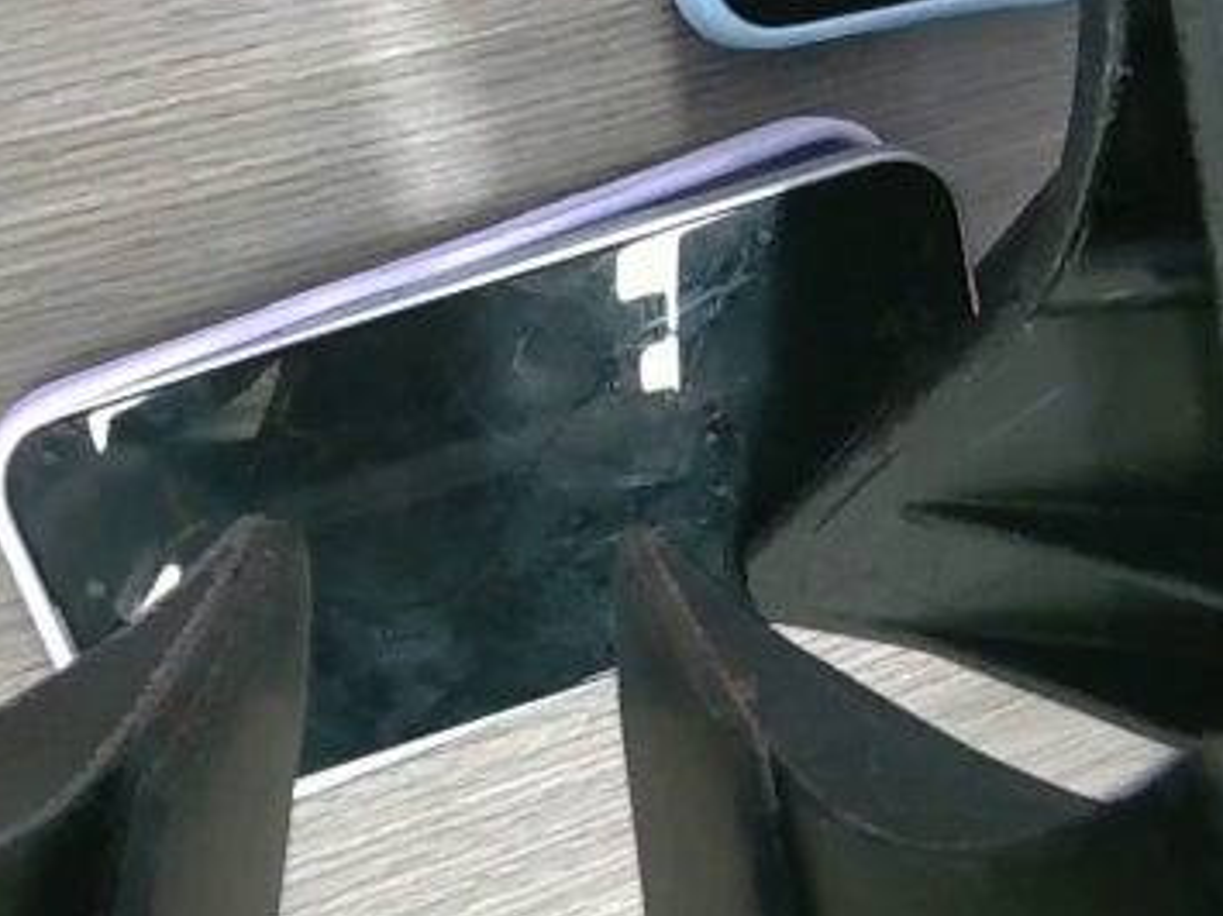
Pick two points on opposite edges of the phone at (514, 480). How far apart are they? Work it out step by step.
Actual span ≈ 7.2 cm
Endpoints: (432, 252), (585, 676)
Apparent span = √((585 − 432)² + (676 − 252)²) = 451 px
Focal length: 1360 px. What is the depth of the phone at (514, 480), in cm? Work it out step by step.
Distance = focal length × actual span ÷ apparent span = 1360 × 7.2 ÷ 451 = 21.7 cm
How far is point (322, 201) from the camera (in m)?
0.209
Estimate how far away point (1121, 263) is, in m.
0.143
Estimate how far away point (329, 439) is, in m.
0.200
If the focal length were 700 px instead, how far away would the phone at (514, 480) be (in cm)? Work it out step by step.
Distance = focal length × actual span ÷ apparent span = 700 × 7.2 ÷ 451 = 11.2 cm
